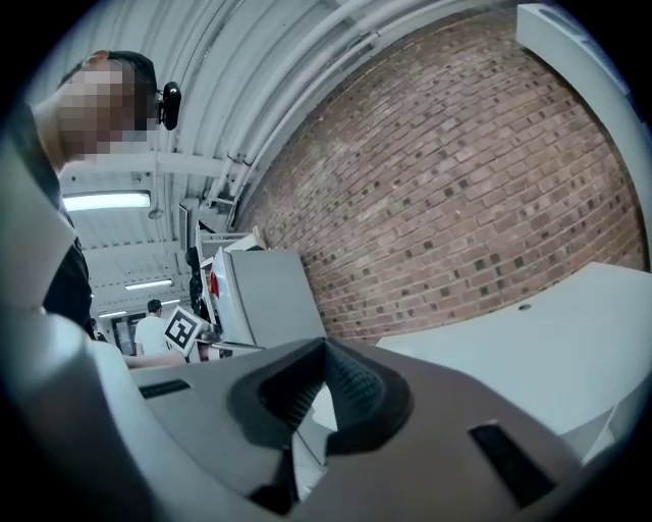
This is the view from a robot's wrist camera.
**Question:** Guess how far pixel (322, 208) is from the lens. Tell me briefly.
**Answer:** The camera sees pixel (322, 208) at a depth of 103.4 centimeters.

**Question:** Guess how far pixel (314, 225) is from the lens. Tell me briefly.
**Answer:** The camera sees pixel (314, 225) at a depth of 109.9 centimeters.

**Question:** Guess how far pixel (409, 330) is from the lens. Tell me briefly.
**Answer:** The camera sees pixel (409, 330) at a depth of 72.8 centimeters.

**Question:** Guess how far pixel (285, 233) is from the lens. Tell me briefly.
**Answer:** The camera sees pixel (285, 233) at a depth of 132.9 centimeters.

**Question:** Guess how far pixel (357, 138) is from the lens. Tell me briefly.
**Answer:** The camera sees pixel (357, 138) at a depth of 80.6 centimeters.

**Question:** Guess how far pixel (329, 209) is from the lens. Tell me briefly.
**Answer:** The camera sees pixel (329, 209) at a depth of 99.6 centimeters.

